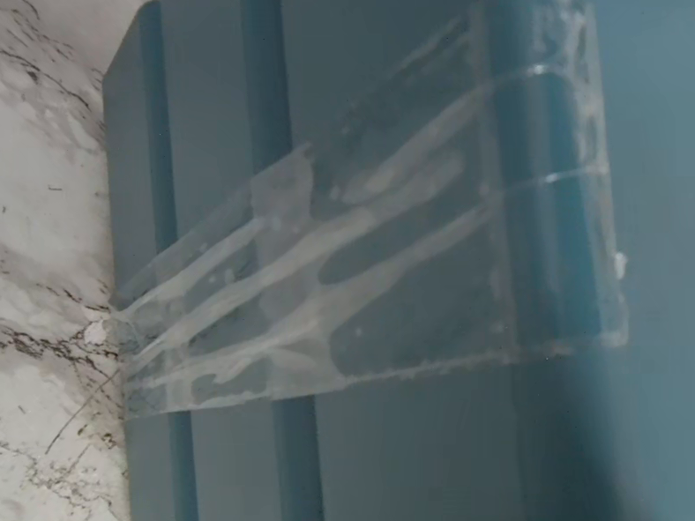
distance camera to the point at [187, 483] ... 19.5 cm
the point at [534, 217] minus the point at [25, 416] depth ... -17.5 cm
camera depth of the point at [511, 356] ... 7.3 cm
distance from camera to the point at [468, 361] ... 8.1 cm
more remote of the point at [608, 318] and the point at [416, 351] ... The point at [416, 351]
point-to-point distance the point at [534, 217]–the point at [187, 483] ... 15.5 cm
